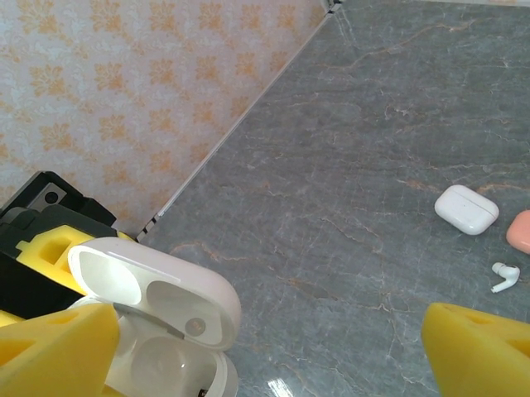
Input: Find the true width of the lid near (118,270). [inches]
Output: 0.8
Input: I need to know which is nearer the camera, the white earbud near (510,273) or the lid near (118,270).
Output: lid
